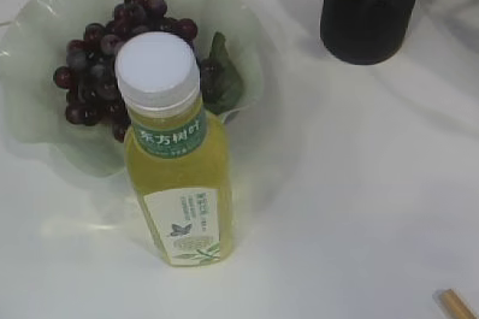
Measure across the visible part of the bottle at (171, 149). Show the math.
Physical size ≈ 5.9 cm
Edges: (126, 154), (226, 143)
Apparent size = √((226 − 126)² + (154 − 143)²) = 101 px
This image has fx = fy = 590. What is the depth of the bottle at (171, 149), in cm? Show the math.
Distance from the camera = focal length × physical size ÷ apparent size = 590 × 5.9 ÷ 101 = 34.5 cm
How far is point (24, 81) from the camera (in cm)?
48.8
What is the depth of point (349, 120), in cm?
52.1
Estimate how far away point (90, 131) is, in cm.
49.9
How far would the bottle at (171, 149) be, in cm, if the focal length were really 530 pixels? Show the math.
Distance from the camera = focal length × physical size ÷ apparent size = 530 × 5.9 ÷ 101 = 31.0 cm
